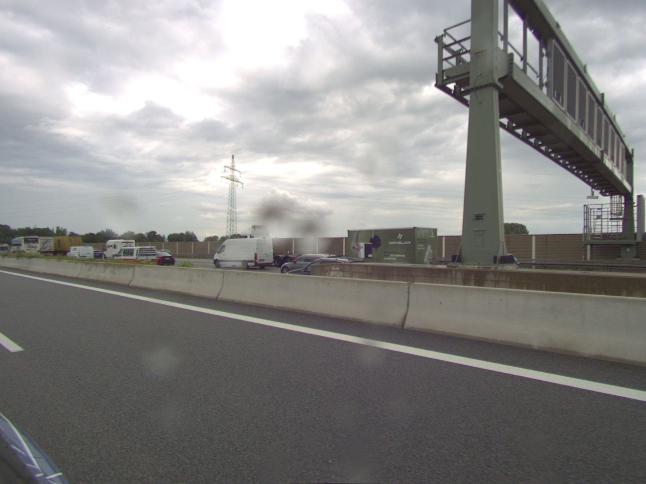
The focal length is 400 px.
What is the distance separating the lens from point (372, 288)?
25.4 feet

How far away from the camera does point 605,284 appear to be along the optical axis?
6346 mm

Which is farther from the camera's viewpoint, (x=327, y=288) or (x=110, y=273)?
(x=110, y=273)

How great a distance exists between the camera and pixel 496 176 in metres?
8.20

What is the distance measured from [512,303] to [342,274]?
16.2 ft

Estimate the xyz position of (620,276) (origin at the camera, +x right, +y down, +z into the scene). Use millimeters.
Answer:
(4785, 545, 6276)

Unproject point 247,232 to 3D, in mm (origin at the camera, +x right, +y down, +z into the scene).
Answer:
(-7512, -966, 40567)

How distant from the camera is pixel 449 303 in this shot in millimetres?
6589

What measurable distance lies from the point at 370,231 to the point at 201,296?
11.0m

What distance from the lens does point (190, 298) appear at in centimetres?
1195

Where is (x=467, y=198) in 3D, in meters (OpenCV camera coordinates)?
(3.14, -0.91, 8.60)

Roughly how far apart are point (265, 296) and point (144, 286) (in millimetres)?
6693

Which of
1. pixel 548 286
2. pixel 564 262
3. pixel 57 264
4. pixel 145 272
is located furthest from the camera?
pixel 564 262

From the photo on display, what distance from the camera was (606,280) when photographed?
20.9 feet

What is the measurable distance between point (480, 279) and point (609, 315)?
2812 millimetres

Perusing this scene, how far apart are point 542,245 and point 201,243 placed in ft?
203

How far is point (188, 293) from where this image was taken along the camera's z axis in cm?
1230

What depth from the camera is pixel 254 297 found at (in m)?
10.1

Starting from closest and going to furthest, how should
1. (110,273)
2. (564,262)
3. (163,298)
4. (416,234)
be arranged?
(163,298) → (110,273) → (416,234) → (564,262)

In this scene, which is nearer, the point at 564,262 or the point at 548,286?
the point at 548,286

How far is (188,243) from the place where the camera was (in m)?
81.0

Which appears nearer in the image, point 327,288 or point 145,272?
point 327,288

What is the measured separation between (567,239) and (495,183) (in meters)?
28.1
